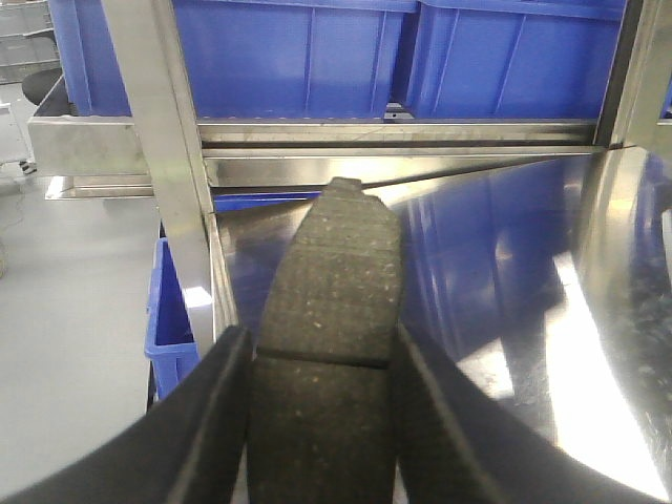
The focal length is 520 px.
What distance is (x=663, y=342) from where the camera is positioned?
1.386 ft

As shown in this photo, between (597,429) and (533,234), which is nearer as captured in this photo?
(597,429)

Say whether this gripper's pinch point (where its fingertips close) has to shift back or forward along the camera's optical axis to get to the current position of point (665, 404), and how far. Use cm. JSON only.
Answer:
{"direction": "forward", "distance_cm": 24.8}

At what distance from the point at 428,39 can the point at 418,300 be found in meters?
0.400

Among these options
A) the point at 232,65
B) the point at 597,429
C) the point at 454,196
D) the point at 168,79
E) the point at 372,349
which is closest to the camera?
the point at 372,349

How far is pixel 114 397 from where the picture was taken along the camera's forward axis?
142.2 cm

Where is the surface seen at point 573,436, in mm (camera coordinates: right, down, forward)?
(168, 140, 352)

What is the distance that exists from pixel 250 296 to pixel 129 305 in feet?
4.579

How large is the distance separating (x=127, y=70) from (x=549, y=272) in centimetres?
47.1

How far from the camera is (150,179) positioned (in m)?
0.661

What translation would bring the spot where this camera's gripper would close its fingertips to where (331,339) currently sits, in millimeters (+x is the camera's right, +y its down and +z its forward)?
(1, -4, 2)

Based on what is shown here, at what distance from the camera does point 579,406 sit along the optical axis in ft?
1.220

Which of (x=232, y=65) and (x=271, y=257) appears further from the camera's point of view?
(x=232, y=65)

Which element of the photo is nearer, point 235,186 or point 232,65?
point 235,186

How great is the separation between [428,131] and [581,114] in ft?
0.895

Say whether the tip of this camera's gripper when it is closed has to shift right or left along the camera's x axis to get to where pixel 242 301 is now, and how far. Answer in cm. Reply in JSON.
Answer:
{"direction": "left", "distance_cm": 8.0}

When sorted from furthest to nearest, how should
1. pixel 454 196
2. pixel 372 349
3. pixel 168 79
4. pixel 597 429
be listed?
pixel 454 196 → pixel 168 79 → pixel 597 429 → pixel 372 349

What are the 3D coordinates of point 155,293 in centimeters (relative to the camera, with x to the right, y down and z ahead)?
(-31.1, 11.9, 96.1)

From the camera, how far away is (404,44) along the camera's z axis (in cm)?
75.0

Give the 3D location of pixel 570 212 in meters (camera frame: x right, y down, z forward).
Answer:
(0.285, -0.019, 0.603)

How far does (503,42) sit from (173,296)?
0.735m

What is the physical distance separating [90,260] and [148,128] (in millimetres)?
1615

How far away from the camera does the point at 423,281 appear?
1.654 feet

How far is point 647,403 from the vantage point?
0.371m

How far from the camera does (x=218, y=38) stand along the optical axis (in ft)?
2.204

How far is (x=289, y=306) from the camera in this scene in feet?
0.398

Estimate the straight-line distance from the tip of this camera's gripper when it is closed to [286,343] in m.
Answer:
0.010
